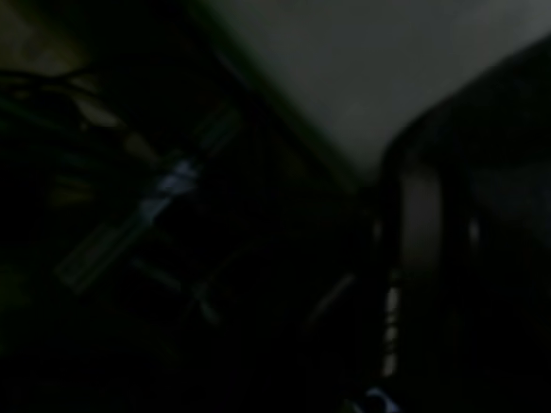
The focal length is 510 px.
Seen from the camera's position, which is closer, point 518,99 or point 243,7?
point 518,99

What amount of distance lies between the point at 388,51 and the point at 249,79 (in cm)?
4.9

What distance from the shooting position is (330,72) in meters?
0.175

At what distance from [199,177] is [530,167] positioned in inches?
33.79

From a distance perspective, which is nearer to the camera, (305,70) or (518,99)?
(518,99)

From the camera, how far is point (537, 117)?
13.9 centimetres

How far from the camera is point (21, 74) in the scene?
111.7 cm

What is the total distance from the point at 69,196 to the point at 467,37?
981mm

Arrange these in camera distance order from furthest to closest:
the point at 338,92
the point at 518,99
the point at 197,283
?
1. the point at 197,283
2. the point at 338,92
3. the point at 518,99

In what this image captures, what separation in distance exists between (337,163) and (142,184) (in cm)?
83.9

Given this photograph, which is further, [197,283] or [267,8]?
[197,283]

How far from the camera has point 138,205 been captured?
3.241 feet

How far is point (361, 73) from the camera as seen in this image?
0.173 meters

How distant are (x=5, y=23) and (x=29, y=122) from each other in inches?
24.21

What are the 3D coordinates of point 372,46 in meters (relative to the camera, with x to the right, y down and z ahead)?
(0.034, -0.054, 0.174)

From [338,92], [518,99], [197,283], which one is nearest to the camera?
[518,99]

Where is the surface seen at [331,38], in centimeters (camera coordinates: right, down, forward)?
(2.0, -5.7, 17.8)

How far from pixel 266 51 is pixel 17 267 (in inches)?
39.10

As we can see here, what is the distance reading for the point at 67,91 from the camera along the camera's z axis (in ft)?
3.557

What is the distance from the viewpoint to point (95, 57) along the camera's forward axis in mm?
1091

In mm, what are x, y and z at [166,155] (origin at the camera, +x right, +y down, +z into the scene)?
(-181, -89, 993)

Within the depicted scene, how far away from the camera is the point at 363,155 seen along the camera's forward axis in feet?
0.550

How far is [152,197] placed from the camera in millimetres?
984
